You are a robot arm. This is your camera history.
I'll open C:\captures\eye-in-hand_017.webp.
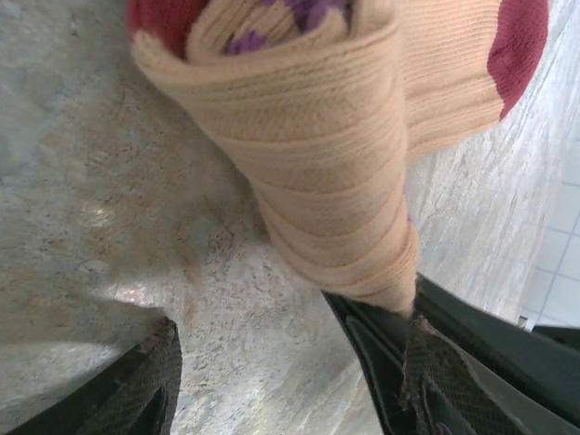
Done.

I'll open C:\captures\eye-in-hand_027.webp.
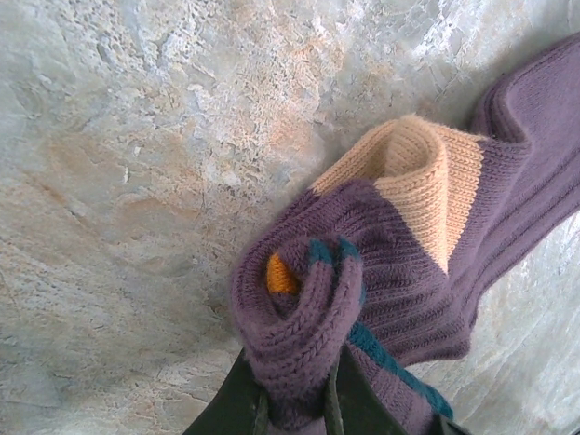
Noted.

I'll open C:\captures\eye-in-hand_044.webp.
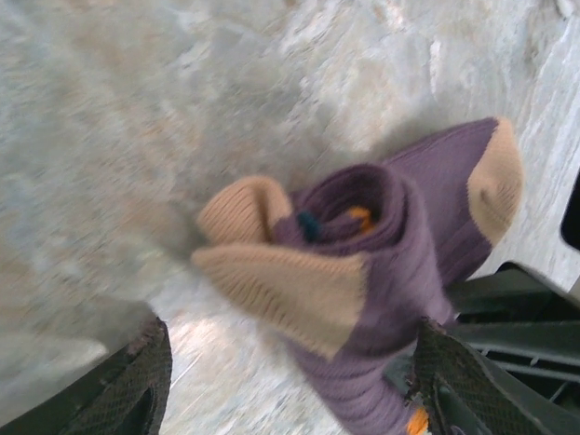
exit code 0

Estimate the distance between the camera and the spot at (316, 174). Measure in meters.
roughly 0.122 metres
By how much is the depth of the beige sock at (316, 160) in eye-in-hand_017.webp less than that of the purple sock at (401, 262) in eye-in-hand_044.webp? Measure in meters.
0.030 metres
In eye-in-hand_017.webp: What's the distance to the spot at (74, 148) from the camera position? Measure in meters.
roughly 0.069 metres
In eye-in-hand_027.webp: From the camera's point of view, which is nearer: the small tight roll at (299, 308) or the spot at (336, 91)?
the small tight roll at (299, 308)
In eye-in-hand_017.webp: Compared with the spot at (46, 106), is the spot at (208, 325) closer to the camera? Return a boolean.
false
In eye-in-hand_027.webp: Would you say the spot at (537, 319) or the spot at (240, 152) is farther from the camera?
the spot at (537, 319)
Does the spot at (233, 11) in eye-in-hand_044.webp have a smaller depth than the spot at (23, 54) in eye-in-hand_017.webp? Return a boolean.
false
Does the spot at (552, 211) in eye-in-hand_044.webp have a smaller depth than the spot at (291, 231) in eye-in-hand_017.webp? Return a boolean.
false
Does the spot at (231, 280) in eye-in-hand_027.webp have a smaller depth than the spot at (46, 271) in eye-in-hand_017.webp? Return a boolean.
false
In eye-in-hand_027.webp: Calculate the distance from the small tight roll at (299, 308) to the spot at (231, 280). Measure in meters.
roughly 0.023 metres
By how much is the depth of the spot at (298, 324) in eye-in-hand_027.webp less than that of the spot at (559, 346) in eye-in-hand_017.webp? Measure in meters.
0.030 metres
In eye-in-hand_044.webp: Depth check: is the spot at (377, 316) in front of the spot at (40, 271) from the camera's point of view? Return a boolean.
false
